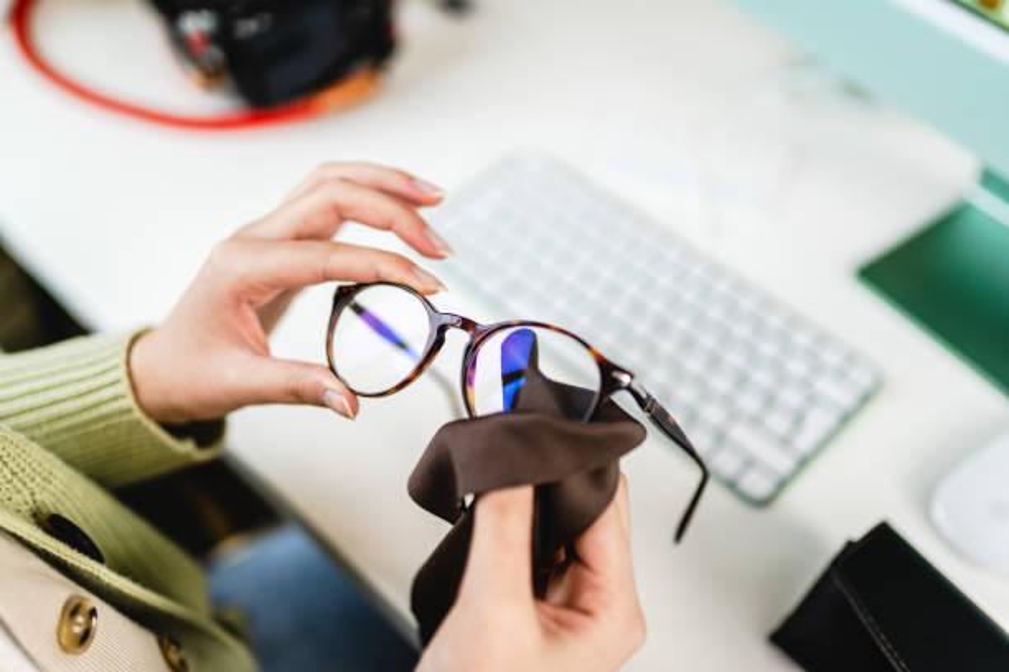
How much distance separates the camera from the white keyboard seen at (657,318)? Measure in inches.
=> 24.4
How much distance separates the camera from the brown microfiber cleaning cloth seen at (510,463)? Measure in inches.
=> 16.5
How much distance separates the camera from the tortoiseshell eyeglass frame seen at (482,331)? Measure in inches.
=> 18.9
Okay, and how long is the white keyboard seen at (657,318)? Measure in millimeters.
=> 246
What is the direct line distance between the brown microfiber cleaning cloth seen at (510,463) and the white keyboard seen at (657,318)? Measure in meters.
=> 0.224
